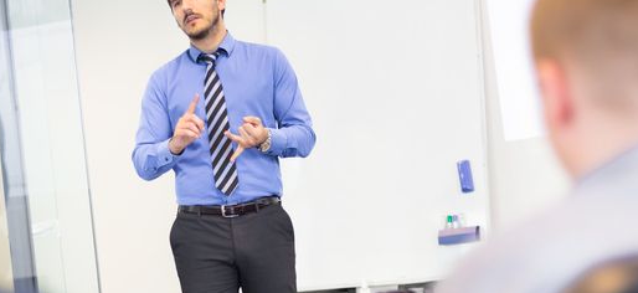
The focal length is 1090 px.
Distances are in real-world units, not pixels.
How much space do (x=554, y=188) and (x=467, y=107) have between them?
1.68 feet

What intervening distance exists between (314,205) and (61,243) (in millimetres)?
1223

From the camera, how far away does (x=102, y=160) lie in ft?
20.2

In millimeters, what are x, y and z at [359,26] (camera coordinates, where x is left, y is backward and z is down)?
(-189, -5129, -563)

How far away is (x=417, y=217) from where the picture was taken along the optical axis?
4.94 meters

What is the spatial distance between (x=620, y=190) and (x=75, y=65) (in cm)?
413

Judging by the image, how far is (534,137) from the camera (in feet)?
15.4

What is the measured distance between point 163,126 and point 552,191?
1.77m

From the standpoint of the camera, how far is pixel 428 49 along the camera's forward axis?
4.91 m

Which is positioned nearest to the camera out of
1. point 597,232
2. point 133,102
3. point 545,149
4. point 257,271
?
point 597,232

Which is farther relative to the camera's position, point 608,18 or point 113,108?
point 113,108

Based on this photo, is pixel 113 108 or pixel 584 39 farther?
pixel 113 108

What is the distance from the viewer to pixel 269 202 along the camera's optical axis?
383cm

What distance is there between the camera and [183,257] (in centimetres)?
377

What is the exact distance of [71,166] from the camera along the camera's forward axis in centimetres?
486

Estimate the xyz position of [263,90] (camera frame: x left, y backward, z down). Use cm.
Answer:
(20, -397, -21)

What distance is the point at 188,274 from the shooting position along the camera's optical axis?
3.76 meters

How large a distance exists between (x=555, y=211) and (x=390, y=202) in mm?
4008

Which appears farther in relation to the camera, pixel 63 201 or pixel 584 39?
pixel 63 201

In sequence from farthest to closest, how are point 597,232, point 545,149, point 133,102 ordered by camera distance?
point 133,102, point 545,149, point 597,232

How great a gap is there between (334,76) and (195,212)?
1.60 meters

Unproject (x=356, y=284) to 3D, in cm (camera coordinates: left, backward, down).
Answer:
(-18, -510, 65)

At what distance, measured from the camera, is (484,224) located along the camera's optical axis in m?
4.77
